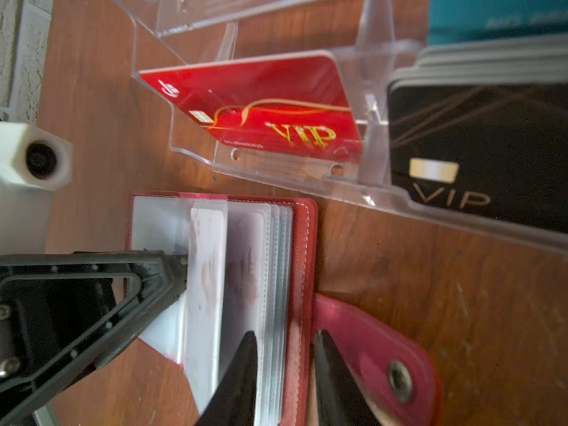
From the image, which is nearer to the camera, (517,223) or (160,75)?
(517,223)

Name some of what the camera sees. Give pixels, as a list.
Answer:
- clear rack (195,154)

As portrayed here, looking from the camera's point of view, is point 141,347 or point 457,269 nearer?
point 457,269

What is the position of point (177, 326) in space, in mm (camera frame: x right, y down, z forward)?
(-60, 60, 137)

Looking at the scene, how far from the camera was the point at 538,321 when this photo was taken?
74 millimetres

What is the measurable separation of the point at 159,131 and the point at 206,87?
11.9cm

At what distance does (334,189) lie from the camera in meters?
0.109

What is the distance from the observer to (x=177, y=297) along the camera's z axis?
134 millimetres

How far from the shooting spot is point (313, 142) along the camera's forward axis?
0.097 metres

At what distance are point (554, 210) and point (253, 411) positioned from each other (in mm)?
104

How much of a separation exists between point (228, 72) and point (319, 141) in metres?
0.040

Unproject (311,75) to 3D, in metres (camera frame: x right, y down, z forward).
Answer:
(0.007, -0.034, 0.062)

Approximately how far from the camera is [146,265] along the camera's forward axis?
11.6cm

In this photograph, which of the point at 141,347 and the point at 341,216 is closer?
the point at 341,216

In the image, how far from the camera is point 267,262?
98mm

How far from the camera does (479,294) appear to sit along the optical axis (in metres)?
0.081

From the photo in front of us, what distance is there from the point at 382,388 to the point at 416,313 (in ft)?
0.096

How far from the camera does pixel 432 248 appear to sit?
8.9cm
